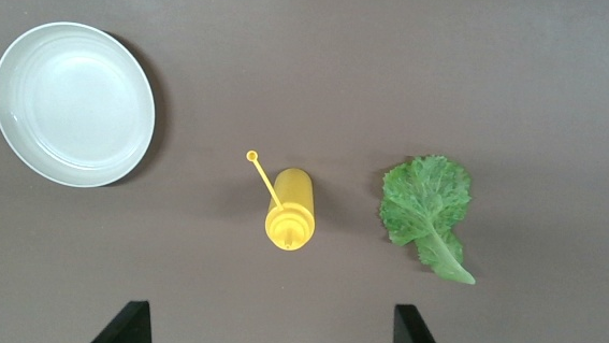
The green lettuce leaf, relative to the gripper: left side or right side?
A: left B: right
B
What's the spacing between the jaw tips and the yellow squeeze bottle?
A: 0.22 meters B: 0.41 meters
A
Robot, how far forward along the gripper's pointing direction is the green lettuce leaf from your fingertips?
A: 0.17 meters B: 0.35 meters
B
